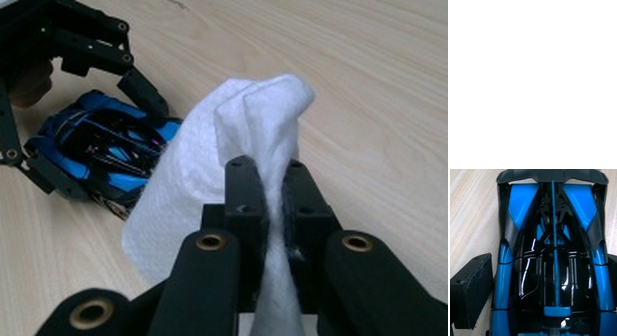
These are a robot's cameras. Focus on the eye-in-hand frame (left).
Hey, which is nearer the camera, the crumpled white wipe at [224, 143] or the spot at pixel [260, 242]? spot at pixel [260, 242]
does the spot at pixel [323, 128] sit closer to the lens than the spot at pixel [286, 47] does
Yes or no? yes
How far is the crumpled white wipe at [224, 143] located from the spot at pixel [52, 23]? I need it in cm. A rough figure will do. 17
